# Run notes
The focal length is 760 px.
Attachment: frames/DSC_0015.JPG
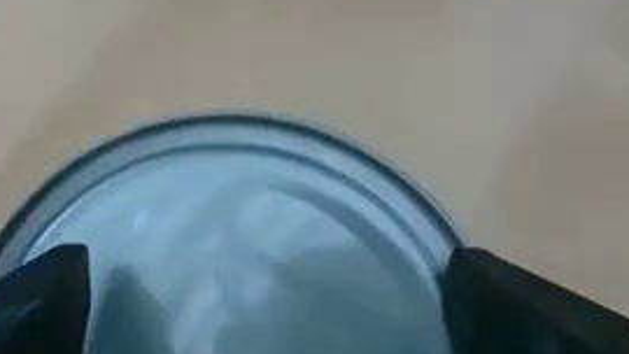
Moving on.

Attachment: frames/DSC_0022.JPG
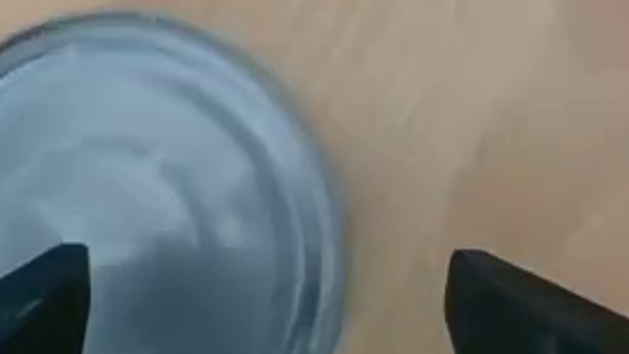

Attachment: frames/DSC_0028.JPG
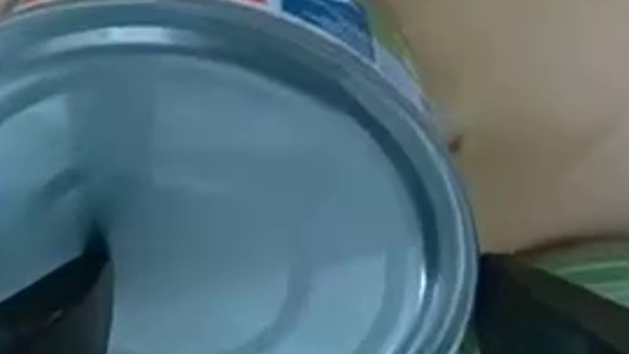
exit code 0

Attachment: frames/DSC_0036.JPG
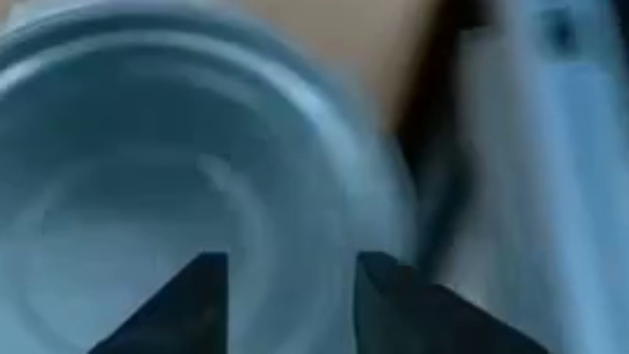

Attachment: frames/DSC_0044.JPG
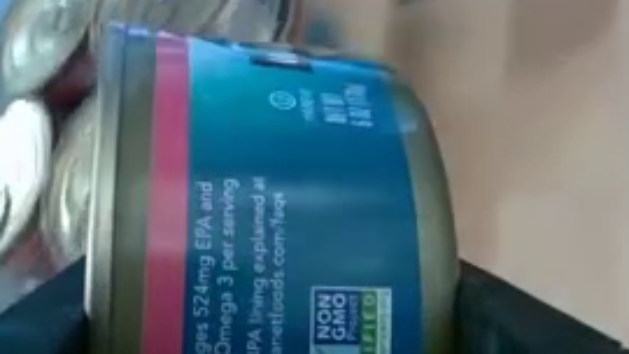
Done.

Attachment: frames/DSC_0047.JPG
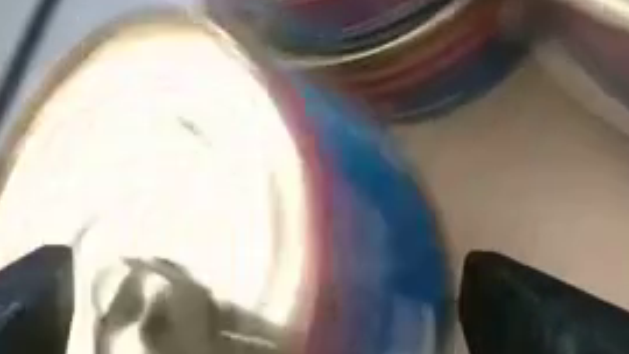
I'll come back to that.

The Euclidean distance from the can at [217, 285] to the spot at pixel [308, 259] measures 0.6 in.
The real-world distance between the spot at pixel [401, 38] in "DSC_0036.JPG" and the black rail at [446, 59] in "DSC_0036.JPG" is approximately 0.5 in.
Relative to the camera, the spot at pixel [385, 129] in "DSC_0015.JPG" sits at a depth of 6.0 in.
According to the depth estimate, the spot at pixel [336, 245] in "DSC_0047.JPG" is 4.4 in from the camera.
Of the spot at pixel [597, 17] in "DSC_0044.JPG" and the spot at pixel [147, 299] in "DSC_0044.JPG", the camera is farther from the spot at pixel [597, 17] in "DSC_0044.JPG".
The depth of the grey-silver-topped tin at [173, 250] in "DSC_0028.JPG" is 4.1 in.
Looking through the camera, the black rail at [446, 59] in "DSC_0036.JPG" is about 6.5 in away.
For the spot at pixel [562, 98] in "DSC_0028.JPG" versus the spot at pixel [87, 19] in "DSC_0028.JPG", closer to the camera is the spot at pixel [87, 19] in "DSC_0028.JPG".
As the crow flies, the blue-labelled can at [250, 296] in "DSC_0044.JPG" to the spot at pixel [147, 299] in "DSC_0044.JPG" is 0.4 in.
